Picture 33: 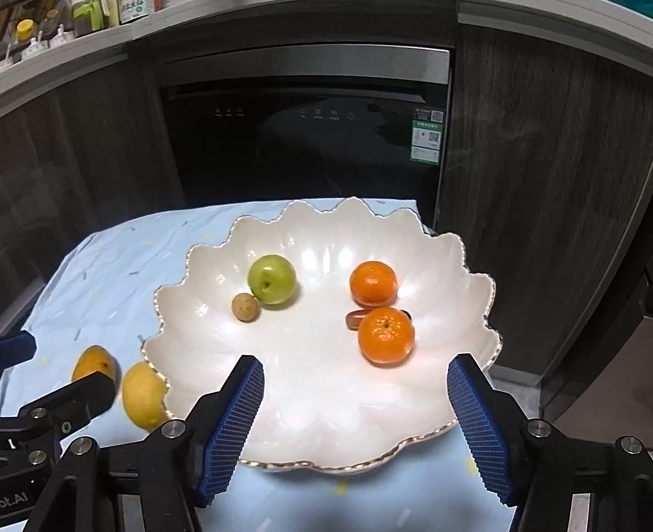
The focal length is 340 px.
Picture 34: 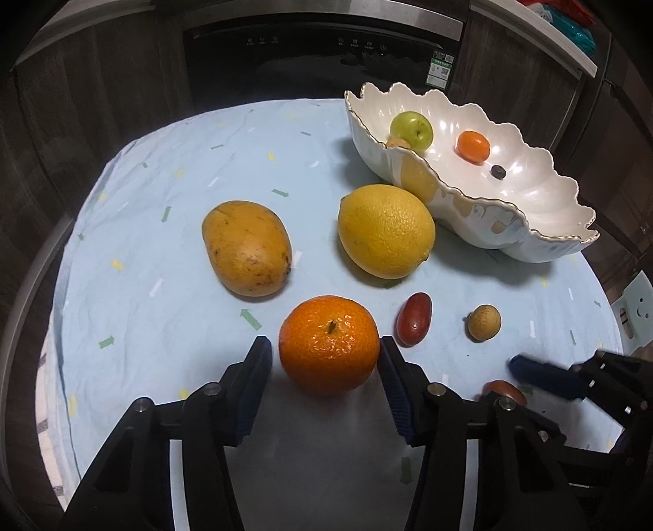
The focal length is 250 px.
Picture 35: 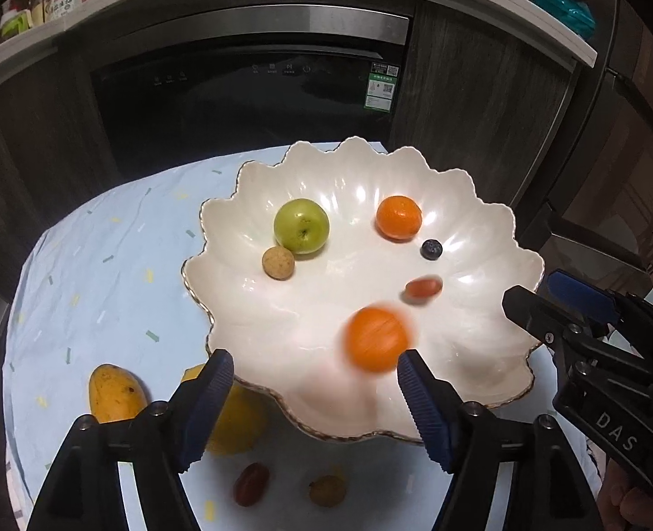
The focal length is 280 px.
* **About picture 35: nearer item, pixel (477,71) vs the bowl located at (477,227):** bowl located at (477,227)
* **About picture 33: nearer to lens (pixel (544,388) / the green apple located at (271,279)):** green apple located at (271,279)
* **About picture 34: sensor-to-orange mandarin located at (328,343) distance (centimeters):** 10
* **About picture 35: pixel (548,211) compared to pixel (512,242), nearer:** pixel (512,242)
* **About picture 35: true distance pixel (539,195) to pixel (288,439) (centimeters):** 62
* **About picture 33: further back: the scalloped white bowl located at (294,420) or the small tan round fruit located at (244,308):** small tan round fruit
